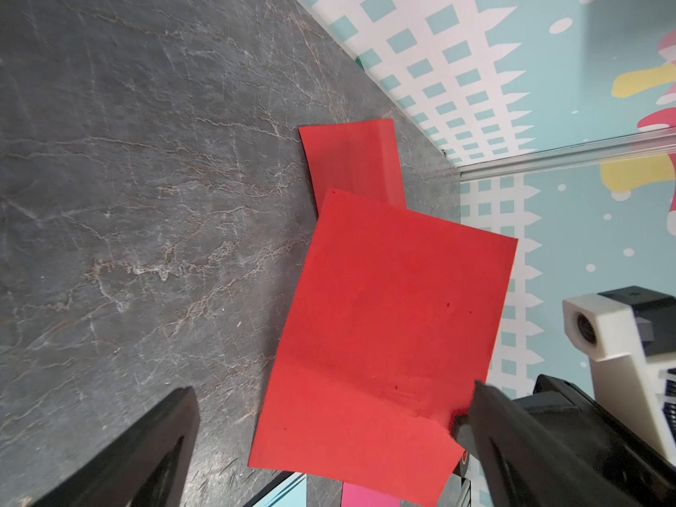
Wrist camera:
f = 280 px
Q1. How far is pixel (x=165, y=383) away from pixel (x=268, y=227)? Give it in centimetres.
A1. 12.1 cm

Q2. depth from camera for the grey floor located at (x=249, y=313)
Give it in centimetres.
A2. 21.4 cm

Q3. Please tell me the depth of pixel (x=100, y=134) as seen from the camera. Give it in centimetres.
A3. 14.1 cm

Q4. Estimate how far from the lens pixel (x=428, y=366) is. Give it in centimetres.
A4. 20.7 cm

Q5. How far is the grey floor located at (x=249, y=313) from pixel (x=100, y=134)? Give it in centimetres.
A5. 13.6 cm

